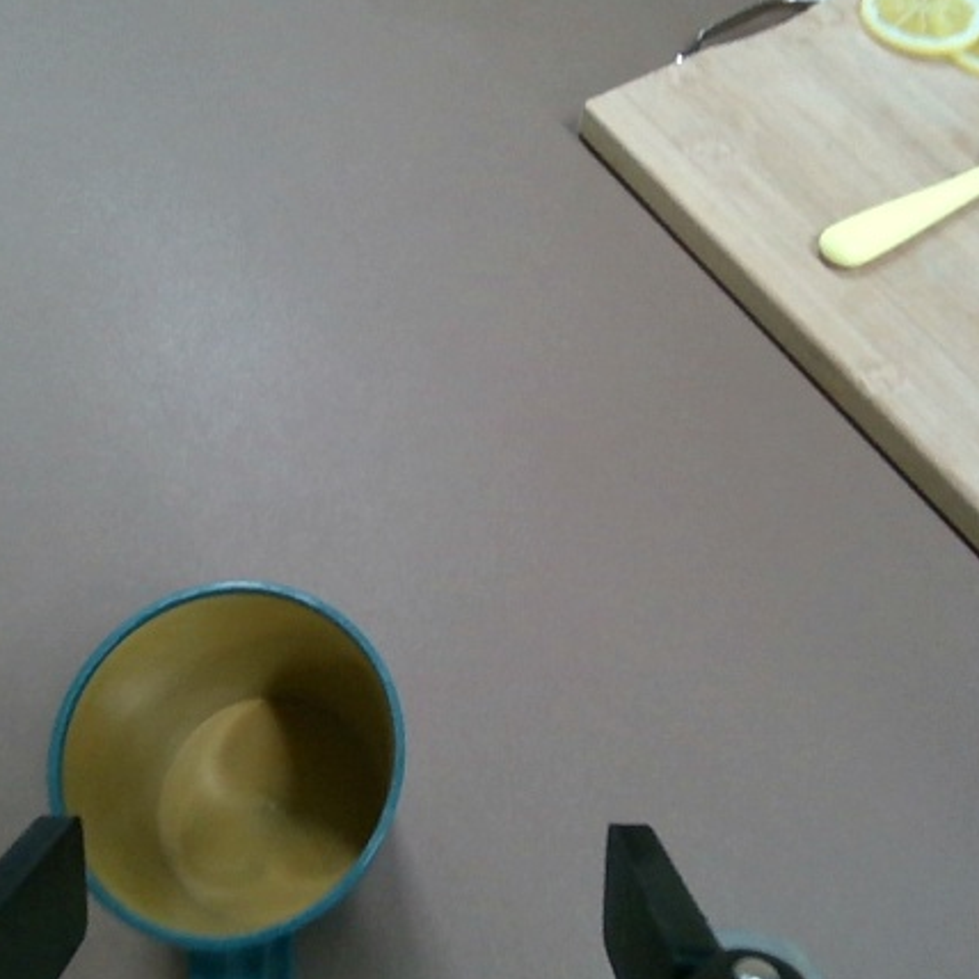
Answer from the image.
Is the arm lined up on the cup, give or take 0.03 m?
Nope
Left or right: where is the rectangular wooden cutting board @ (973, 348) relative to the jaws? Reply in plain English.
Relative to the gripper, the rectangular wooden cutting board is on the right.
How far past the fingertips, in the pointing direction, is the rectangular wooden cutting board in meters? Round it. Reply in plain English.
In the pointing direction, the distance still to close between the jaws and the rectangular wooden cutting board is 0.21 m.
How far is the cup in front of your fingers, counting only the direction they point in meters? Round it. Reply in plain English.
The fingertips would draw level with the cup after a forward move of 0.13 m.
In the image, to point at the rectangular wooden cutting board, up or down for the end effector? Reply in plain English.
To point right at the rectangular wooden cutting board, the image-frame shift for the gripper is up.
